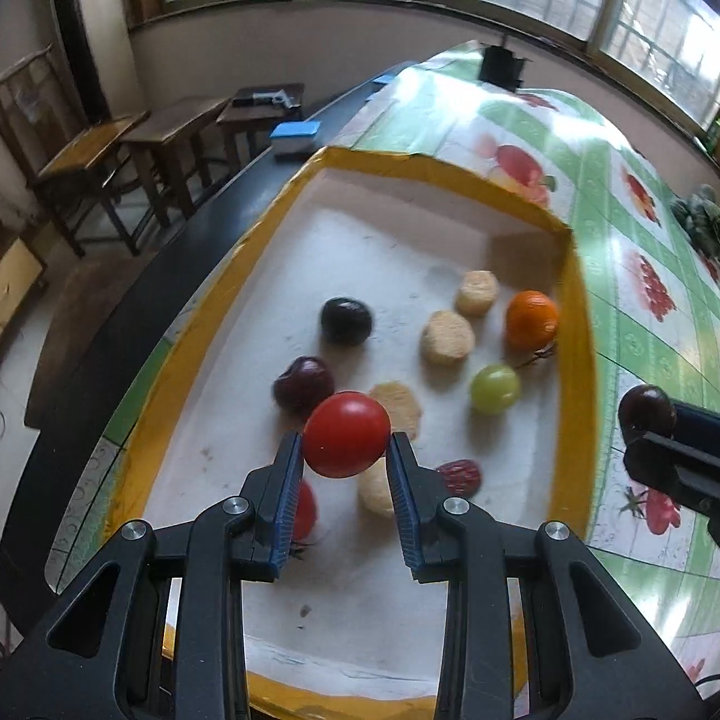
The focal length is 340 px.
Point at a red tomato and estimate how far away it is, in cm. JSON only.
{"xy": [347, 435], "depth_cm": 10.9}
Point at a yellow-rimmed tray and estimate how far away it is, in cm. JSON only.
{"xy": [577, 332], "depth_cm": 16.0}
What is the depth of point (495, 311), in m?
0.198
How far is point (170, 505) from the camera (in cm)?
14.1
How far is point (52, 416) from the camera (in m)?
0.158
